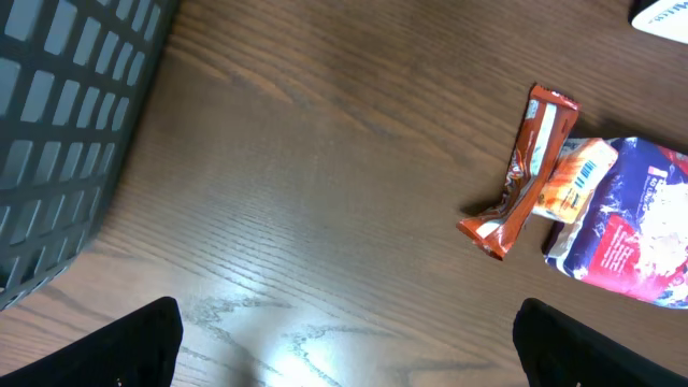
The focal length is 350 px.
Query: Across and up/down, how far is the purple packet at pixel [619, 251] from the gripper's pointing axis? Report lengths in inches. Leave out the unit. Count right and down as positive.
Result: (9.3, 4.1)
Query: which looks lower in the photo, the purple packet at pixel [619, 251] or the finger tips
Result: the finger tips
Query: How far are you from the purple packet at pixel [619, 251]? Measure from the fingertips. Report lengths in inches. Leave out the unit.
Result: 12.3
